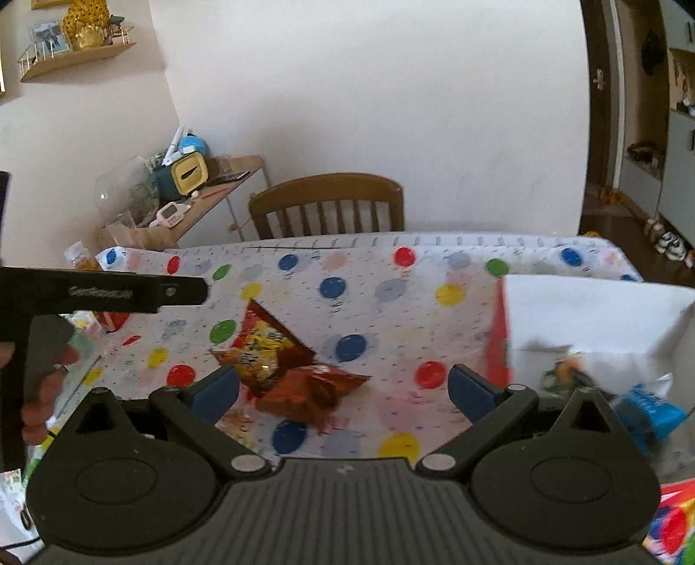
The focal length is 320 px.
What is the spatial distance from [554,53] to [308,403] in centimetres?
125.0

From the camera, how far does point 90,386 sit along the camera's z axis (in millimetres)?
395

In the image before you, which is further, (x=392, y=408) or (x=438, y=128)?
(x=438, y=128)

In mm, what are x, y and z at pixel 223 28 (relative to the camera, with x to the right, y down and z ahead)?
(-455, -991, 866)

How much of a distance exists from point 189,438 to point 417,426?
273 millimetres

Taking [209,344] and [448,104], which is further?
[448,104]

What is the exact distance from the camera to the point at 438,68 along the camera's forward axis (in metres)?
0.865

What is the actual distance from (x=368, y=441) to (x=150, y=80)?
141.1 centimetres

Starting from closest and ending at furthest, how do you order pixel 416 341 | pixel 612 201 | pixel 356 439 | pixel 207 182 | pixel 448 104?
1. pixel 356 439
2. pixel 416 341
3. pixel 448 104
4. pixel 207 182
5. pixel 612 201

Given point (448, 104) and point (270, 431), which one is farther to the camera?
point (448, 104)

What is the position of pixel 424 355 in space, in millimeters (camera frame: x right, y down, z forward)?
(94, 76, 366)

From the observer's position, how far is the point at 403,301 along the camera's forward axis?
1.465ft

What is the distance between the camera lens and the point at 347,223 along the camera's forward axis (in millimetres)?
953

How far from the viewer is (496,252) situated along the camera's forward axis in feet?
1.602

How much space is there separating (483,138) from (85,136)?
1354 mm

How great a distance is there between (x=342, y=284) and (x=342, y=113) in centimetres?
81.9

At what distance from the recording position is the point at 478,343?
0.360 metres

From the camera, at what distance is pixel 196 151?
1.020 metres

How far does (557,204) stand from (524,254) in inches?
33.26

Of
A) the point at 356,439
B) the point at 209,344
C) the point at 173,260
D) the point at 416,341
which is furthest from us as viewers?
the point at 173,260

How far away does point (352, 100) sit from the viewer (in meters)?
1.002

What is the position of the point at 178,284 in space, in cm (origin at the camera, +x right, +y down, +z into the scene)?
(-10.4, -0.3, 18.6)

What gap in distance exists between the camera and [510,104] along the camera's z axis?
87.8 cm
